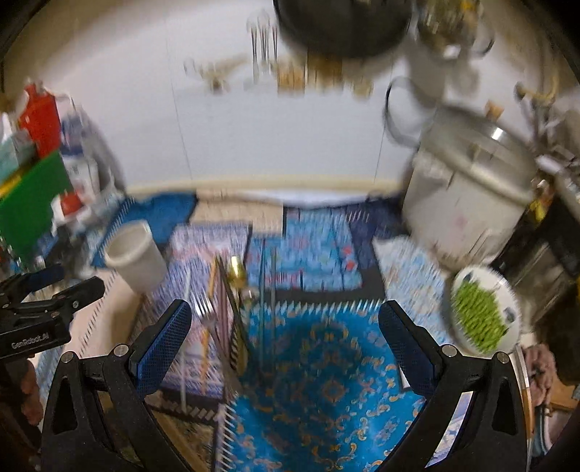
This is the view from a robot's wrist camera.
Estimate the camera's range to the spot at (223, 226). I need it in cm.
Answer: ~44.7 centimeters
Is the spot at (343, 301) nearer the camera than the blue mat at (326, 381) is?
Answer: No
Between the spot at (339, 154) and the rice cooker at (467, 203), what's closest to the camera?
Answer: The rice cooker at (467, 203)
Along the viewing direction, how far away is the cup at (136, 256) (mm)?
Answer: ~275 millimeters
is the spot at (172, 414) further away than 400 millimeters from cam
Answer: No
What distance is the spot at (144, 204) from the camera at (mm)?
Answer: ~499 millimeters
